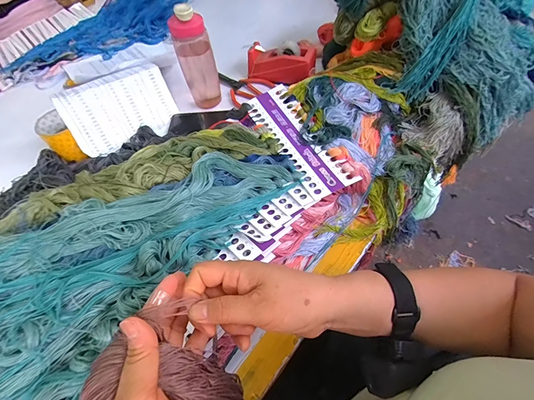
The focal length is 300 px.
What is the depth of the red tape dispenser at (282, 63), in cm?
67.2
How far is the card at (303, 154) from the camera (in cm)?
49.7
